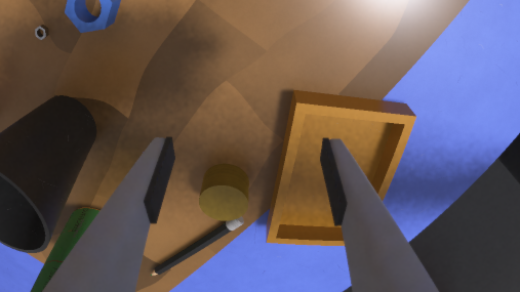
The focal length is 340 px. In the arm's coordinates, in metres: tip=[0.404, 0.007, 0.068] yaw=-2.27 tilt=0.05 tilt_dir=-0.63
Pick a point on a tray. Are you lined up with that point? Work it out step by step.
Tray: at (307, 176)
Where the gripper would land: (251, 50)
Gap right in the image: about 0.046 m
Gap up in the image: about -0.105 m
Image right, in the arm's axes = (cos(yaw), sin(yaw)) = (cos(-2.27), sin(-2.27)) = (-0.644, -0.765)
Image up, in the arm's axes = (-sin(yaw), cos(yaw)) = (0.765, -0.644)
Move = gap right * image right + gap up * image up = 0.046 * (-0.644, -0.765) + (-0.105) * (0.765, -0.644) = (-0.110, 0.032) m
Goal = tip + move = (0.404, 0.007) + (-0.110, 0.032) = (0.294, 0.039) m
Length of the move = sqrt((-0.110)^2 + 0.032^2) = 0.115 m
Lined up (within 0.02 m)? 0.115 >= 0.02, so no
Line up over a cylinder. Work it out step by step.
Cylinder: at (225, 193)
Where the gripper would land: (251, 50)
Gap right in the image: about -0.019 m
Gap up in the image: about -0.102 m
Image right, in the arm's axes = (cos(yaw), sin(yaw)) = (cos(-2.27), sin(-2.27)) = (-0.644, -0.765)
Image up, in the arm's axes = (-sin(yaw), cos(yaw)) = (0.765, -0.644)
Move = gap right * image right + gap up * image up = -0.019 * (-0.644, -0.765) + (-0.102) * (0.765, -0.644) = (-0.066, 0.080) m
Goal = tip + move = (0.404, 0.007) + (-0.066, 0.080) = (0.338, 0.087) m
Length of the move = sqrt((-0.066)^2 + 0.080^2) = 0.104 m
Already lined up (within 0.02 m)? 0.104 >= 0.02, so no
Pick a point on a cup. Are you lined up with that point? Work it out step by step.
Cup: at (33, 168)
Where the gripper would land: (251, 50)
Gap right in the image: about -0.124 m
Gap up in the image: about -0.039 m
Image right, in the arm's axes = (cos(yaw), sin(yaw)) = (cos(-2.27), sin(-2.27)) = (-0.644, -0.765)
Image up, in the arm's axes = (-sin(yaw), cos(yaw)) = (0.765, -0.644)
Move = gap right * image right + gap up * image up = -0.124 * (-0.644, -0.765) + (-0.039) * (0.765, -0.644) = (0.050, 0.120) m
Goal = tip + move = (0.404, 0.007) + (0.050, 0.120) = (0.454, 0.127) m
Length of the move = sqrt(0.050^2 + 0.120^2) = 0.130 m
Lined up (within 0.02 m)? 0.130 >= 0.02, so no
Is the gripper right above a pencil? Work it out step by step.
Pencil: at (198, 245)
Where the gripper would land: (251, 50)
Gap right in the image: about -0.050 m
Gap up in the image: about -0.188 m
Image right, in the arm's axes = (cos(yaw), sin(yaw)) = (cos(-2.27), sin(-2.27)) = (-0.644, -0.765)
Image up, in the arm's axes = (-sin(yaw), cos(yaw)) = (0.765, -0.644)
Move = gap right * image right + gap up * image up = -0.050 * (-0.644, -0.765) + (-0.188) * (0.765, -0.644) = (-0.112, 0.159) m
Goal = tip + move = (0.404, 0.007) + (-0.112, 0.159) = (0.292, 0.166) m
Length of the move = sqrt((-0.112)^2 + 0.159^2) = 0.194 m
Lined up (within 0.02 m)? 0.194 >= 0.02, so no
